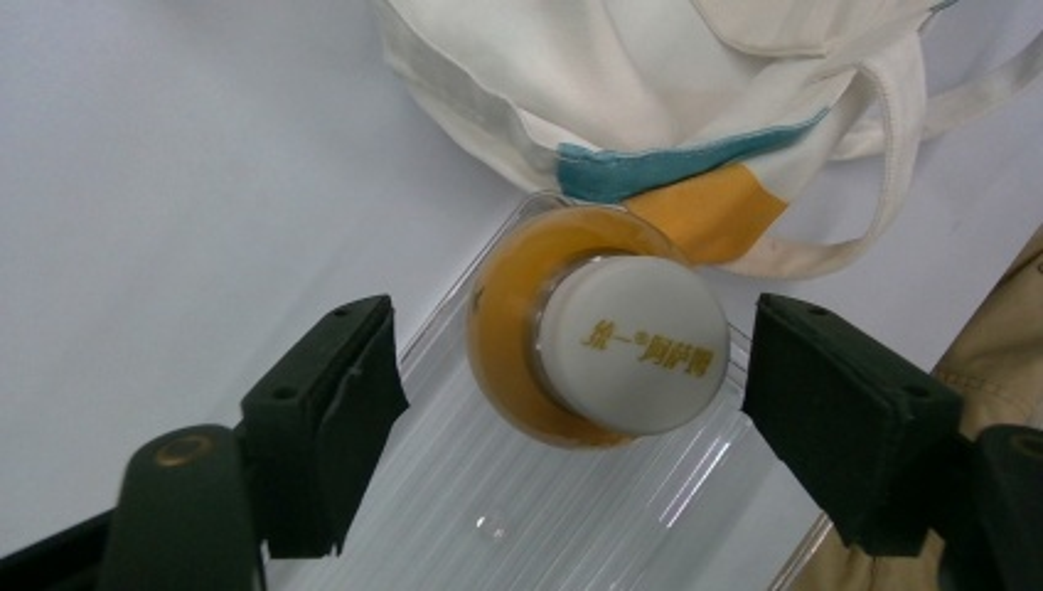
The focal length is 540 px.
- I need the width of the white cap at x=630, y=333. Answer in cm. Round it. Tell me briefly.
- The white cap at x=630, y=333 has a width of 3 centimeters.
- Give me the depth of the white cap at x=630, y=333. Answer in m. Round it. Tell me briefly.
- In this image, the depth of the white cap at x=630, y=333 is roughly 0.08 meters.
